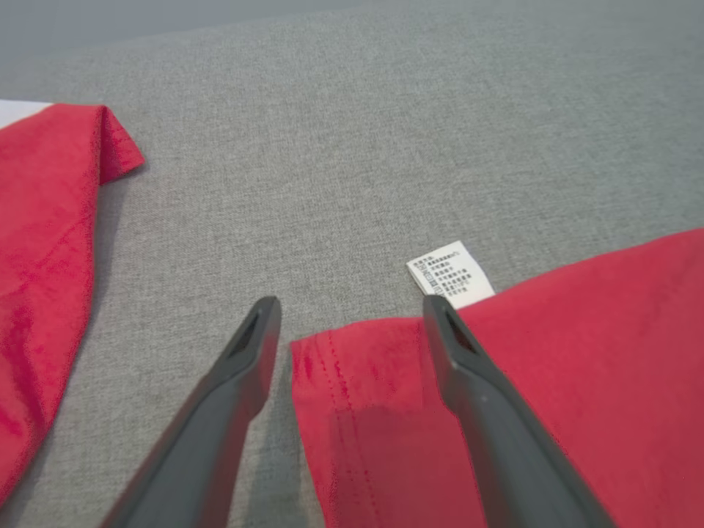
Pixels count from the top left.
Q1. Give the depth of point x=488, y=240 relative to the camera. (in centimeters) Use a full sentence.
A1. From where the picture was taken, point x=488, y=240 is about 15.4cm away.

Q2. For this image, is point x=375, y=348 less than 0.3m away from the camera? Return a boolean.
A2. true

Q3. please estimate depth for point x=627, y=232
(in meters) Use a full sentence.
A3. Measured from the camera, point x=627, y=232 is 0.154m away.

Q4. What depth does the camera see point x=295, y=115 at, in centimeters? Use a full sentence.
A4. The camera sees point x=295, y=115 at a depth of 19.5cm.

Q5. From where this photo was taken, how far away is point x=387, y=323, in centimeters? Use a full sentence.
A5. Along the camera's viewing axis, point x=387, y=323 is 13.7cm out.

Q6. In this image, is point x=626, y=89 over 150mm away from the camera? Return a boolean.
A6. true

